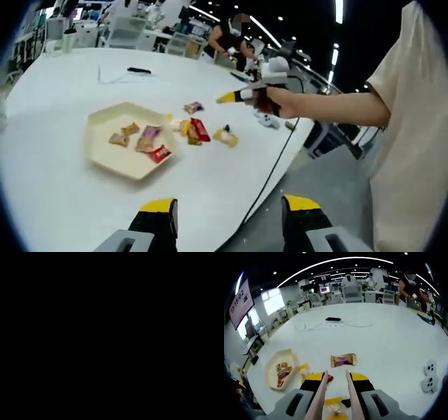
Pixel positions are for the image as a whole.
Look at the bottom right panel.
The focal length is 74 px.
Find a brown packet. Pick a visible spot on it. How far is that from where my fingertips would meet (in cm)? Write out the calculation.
Where the fingertips would meet: at (343, 369), depth ≈ 12.8 cm
Brown packet: at (343, 360), depth ≈ 23.1 cm
Ahead = object depth − fingertip depth = 23.1 − 12.8 = 10.3 cm
Right of the fingertips ≈ 1.0 cm
Down from the fingertips ≈ 1.4 cm
Total distance = √(ahead² + right² + down²) = √(10.3² + 1.0² + 1.4²) = 10.4 cm
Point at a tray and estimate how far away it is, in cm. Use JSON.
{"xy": [290, 356], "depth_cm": 29.3}
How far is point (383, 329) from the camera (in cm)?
34.4
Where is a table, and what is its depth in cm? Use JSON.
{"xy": [392, 339], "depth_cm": 27.7}
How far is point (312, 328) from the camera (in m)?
0.480
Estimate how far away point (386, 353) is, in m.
0.232
